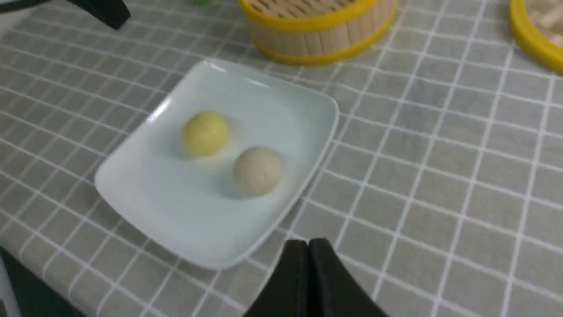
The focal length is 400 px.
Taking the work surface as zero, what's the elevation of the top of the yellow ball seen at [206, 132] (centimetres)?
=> 3.9 centimeters
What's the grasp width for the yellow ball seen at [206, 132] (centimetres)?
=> 5.5 centimeters
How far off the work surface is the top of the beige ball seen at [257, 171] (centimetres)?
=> 4.0 centimeters
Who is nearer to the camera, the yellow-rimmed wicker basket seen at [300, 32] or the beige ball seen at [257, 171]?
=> the beige ball
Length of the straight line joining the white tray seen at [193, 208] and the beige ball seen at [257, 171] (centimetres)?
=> 9.1 centimeters
